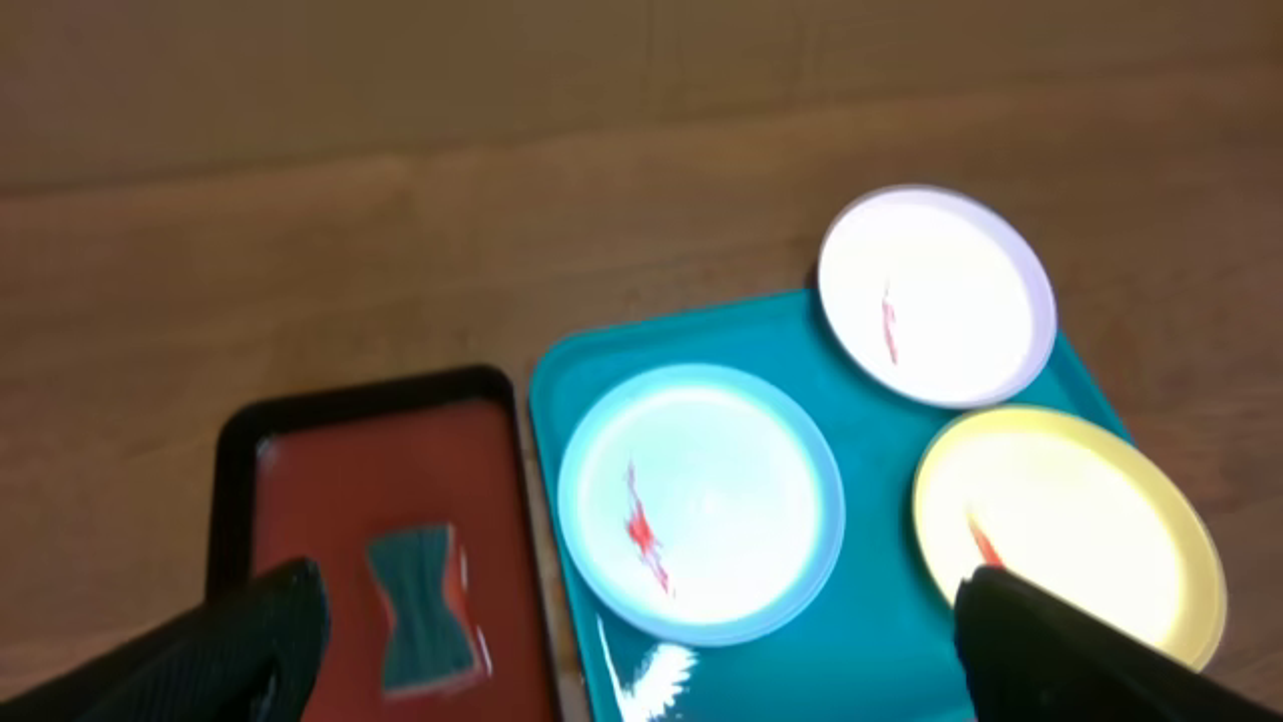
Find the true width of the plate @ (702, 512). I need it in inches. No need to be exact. The plate @ (702, 512) is approximately 7 in in width.
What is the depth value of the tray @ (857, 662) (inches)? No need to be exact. From where the picture was taken, the tray @ (857, 662) is about 16 in away.
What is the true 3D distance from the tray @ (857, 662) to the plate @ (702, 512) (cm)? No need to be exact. The distance from the tray @ (857, 662) to the plate @ (702, 512) is 13 cm.
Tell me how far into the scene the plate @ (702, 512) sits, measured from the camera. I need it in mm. The depth of the plate @ (702, 512) is 437 mm.
